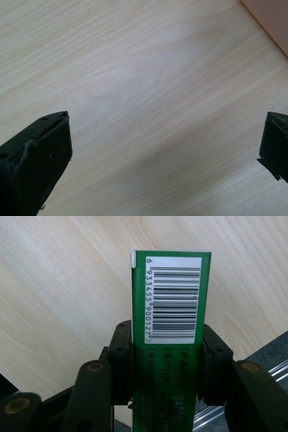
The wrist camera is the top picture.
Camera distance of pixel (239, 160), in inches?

Approximately 5.2 inches.

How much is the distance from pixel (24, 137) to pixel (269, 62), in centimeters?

Approximately 15.8 centimeters.

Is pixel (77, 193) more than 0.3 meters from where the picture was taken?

No.

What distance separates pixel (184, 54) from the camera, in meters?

Approximately 0.153 meters.

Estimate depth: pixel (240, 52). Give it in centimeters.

Approximately 14.6 centimeters.

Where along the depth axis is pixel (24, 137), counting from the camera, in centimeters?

Approximately 6.7 centimeters.

